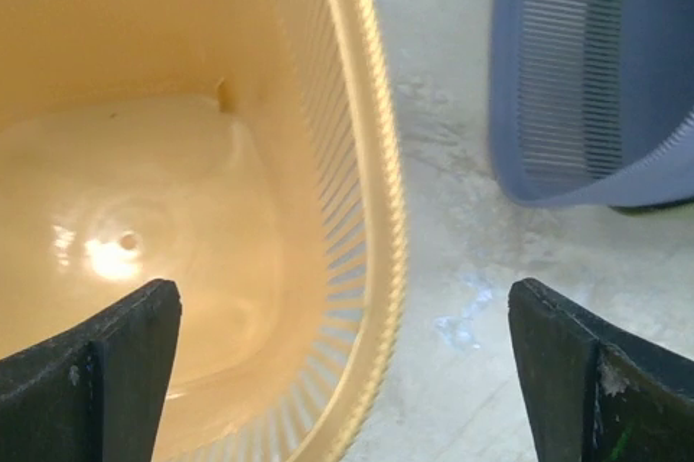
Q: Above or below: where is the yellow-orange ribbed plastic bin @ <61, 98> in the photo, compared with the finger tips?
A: In the photo, the yellow-orange ribbed plastic bin @ <61, 98> is above the finger tips.
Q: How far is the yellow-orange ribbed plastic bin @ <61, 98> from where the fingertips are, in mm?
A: It measures 346 mm.
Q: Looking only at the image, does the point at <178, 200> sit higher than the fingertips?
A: Yes.
